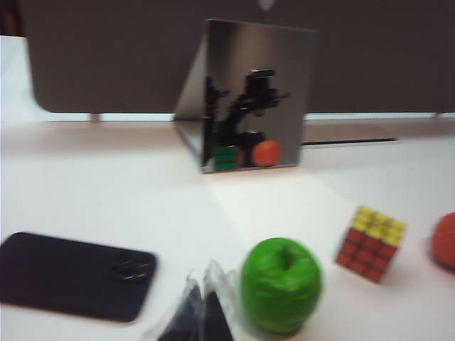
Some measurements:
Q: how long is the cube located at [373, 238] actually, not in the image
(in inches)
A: 3.1 inches.
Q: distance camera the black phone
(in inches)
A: 12.3 inches.
